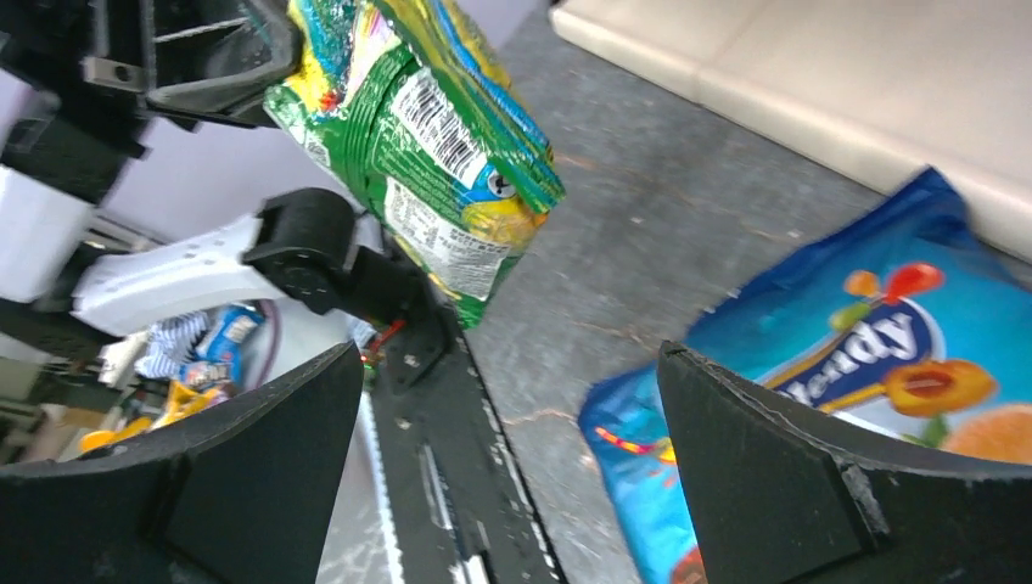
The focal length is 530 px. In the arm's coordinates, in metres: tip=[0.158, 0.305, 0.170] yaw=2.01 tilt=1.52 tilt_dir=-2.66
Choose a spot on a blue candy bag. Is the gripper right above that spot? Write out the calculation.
Blue candy bag: at (875, 327)
Spot straight below the gripper: (730, 478)
Error right in the picture ~ 0.081 m
Error up in the picture ~ 0.027 m
Picture right, in the arm's axes = (cos(yaw), sin(yaw)) = (cos(2.01), sin(2.01)) = (-0.425, 0.905)
Picture up, in the arm's axes = (-sin(yaw), cos(yaw)) = (-0.905, -0.425)
Move = error right * picture right + error up * picture up = 0.081 * (-0.425, 0.905) + 0.027 * (-0.905, -0.425) = (-0.059, 0.062) m
Goal = tip + move = (0.158, 0.305) + (-0.059, 0.062) = (0.099, 0.367) m
Distance to move = sqrt((-0.059)**2 + 0.062**2) = 0.086 m
Lined up (within 0.02 m)? 0.086 >= 0.02, so no
